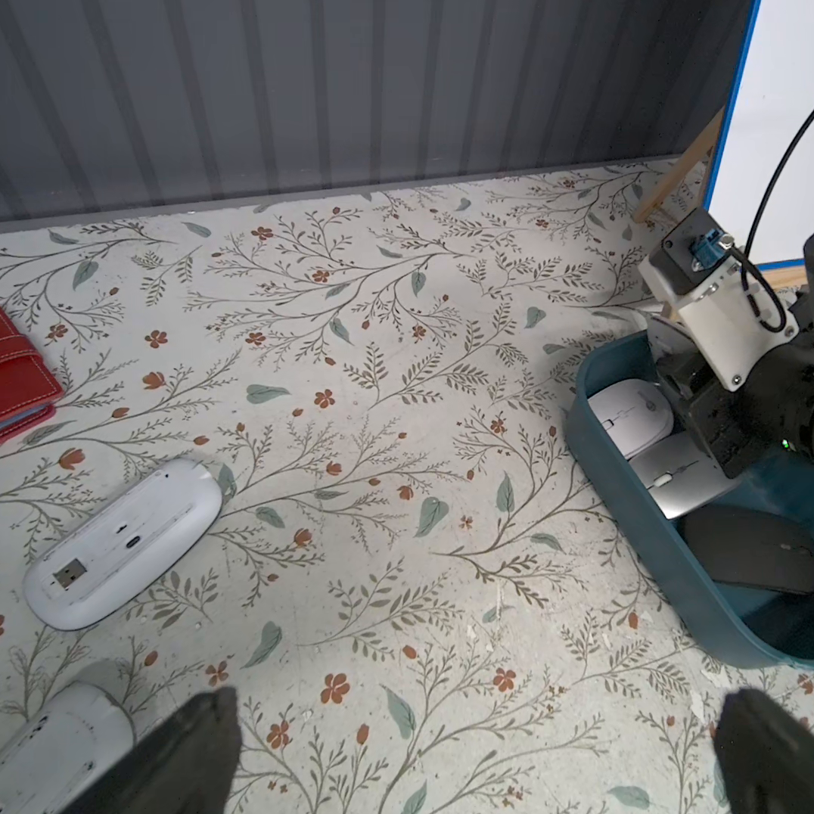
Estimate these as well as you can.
Query: distance gripper fingertips→the black mouse @ (756, 549) (centimeters)? Reply in plain English.
Result: The straight-line distance between the gripper tips and the black mouse @ (756, 549) is 35.5 centimetres.
Query: Compared with the jaws, is the white mouse @ (630, 407) on the left or the right? Reply in plain English.
Result: The side of the gripper that the white mouse @ (630, 407) is on is the right.
Query: How far forward along the gripper's axis does the white mouse @ (630, 407) sit relative to the gripper's fingertips (centimeters)? Reply in plain English.
Result: Measured along the approach axis, the fingertips are short of the white mouse @ (630, 407) by 31.3 centimetres.
